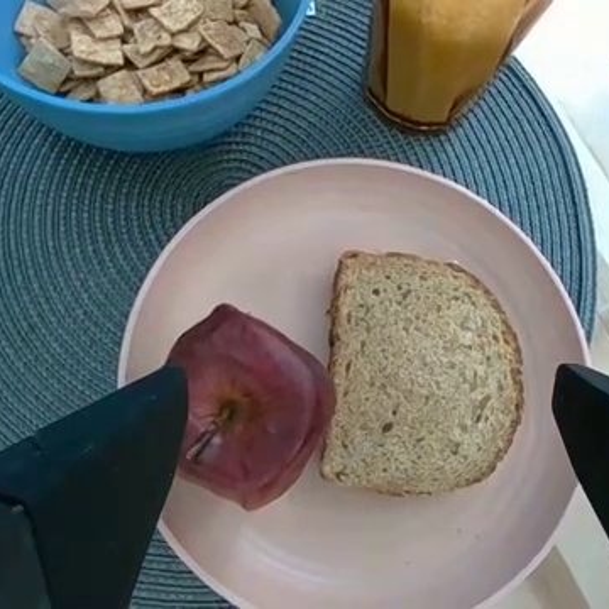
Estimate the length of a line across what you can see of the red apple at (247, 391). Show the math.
Actual size ≈ 5.2 cm
Opposite edges: (201, 485), (278, 331)
Size in the image = √((278 − 201)² + (485 − 331)²) = 172 px
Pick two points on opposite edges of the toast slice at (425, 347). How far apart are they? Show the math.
Actual size ≈ 10.0 cm
Opposite edges: (419, 494), (430, 259)
Size in the image = √((430 − 419)² + (494 − 259)²) = 235 px
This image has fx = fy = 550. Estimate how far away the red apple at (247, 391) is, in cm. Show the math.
Distance = focal length × actual size ÷ size in the image = 550 × 5.2 ÷ 172 = 16.6 cm
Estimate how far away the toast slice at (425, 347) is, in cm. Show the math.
Distance = focal length × actual size ÷ size in the image = 550 × 10.0 ÷ 235 = 23.4 cm
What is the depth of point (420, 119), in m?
0.281
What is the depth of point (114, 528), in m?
0.078
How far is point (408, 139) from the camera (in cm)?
29.2
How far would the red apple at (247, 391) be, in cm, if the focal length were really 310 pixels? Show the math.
Distance = focal length × actual size ÷ size in the image = 310 × 5.2 ÷ 172 = 9.4 cm
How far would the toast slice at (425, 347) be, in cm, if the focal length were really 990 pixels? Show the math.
Distance = focal length × actual size ÷ size in the image = 990 × 10.0 ÷ 235 = 42.1 cm
